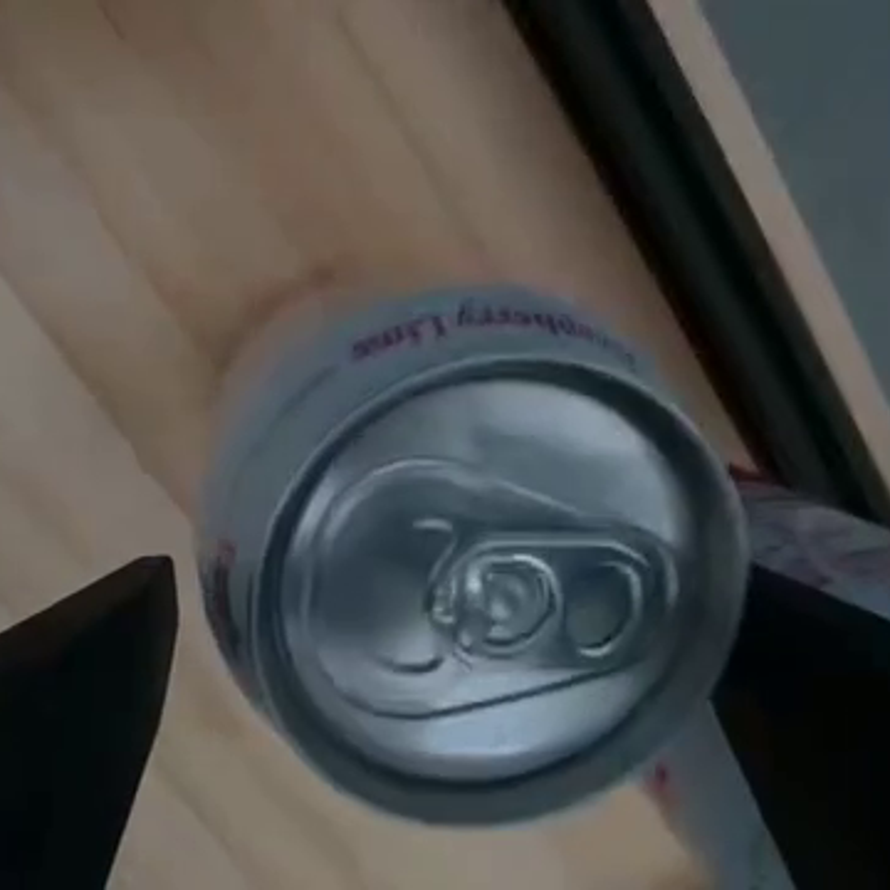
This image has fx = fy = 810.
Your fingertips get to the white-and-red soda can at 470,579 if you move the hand 0.3 cm to the right, 1.3 cm up and 2.2 cm back.
